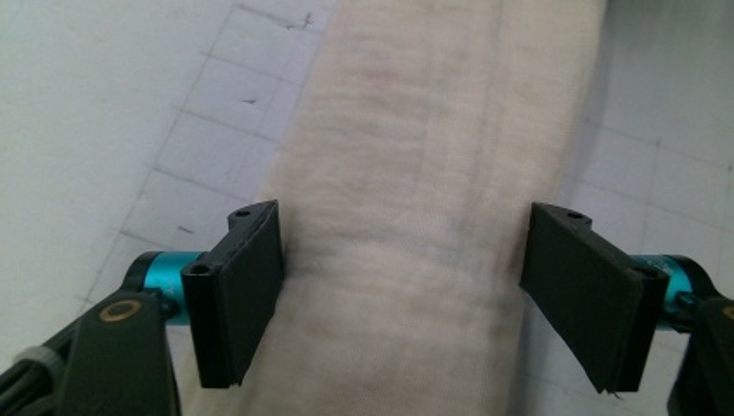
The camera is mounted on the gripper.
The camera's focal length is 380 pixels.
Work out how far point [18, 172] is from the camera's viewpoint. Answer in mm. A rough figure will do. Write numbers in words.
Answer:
One hundred six millimetres.
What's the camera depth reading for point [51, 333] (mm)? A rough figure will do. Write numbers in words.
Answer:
Ninety-eight millimetres.
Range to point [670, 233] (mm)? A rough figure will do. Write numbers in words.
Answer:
One hundred fourteen millimetres.
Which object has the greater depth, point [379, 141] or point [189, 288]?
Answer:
Point [379, 141].
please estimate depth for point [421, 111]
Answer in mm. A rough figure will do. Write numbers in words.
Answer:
Ninety-seven millimetres.
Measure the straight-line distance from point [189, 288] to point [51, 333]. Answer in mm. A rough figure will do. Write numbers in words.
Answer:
Sixty-eight millimetres.
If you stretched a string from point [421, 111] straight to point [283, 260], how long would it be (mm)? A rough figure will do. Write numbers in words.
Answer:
Fifty-one millimetres.
